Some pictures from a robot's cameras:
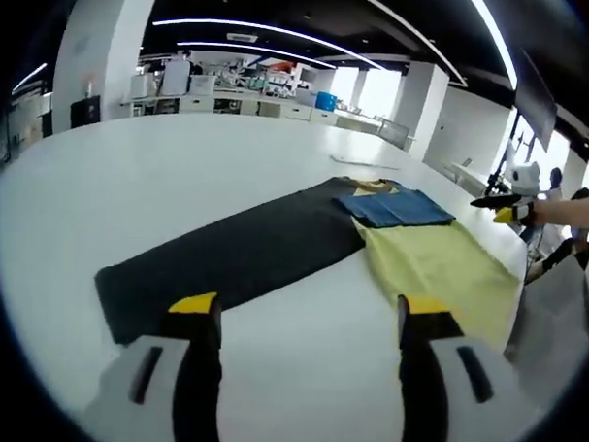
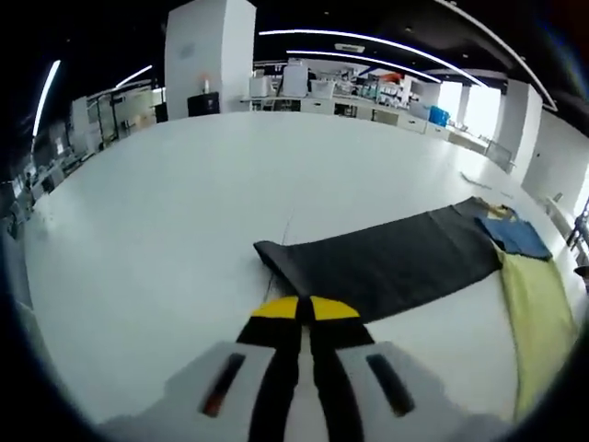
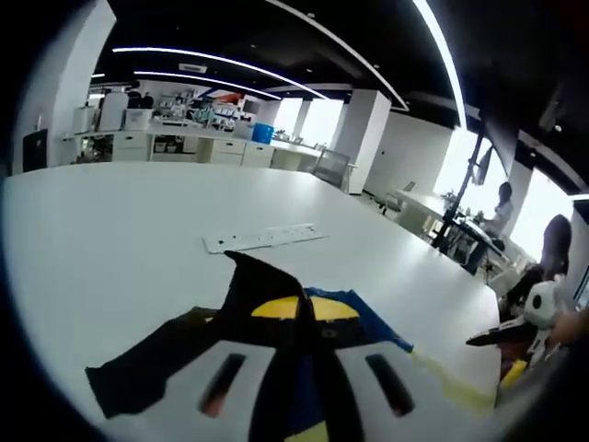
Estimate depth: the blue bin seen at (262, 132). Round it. It's roughly 2.5 metres from the lens.
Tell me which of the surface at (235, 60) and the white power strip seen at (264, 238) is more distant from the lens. The surface at (235, 60), by depth.
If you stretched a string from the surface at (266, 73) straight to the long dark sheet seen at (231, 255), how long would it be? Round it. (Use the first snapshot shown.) Approximately 6.5 metres.
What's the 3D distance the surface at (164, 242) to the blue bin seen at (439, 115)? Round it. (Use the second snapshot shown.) I get 3.1 metres.
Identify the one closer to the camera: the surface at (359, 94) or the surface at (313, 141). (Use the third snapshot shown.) The surface at (359, 94) is closer.
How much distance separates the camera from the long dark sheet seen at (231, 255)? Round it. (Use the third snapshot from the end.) Somewhere near 0.2 metres.
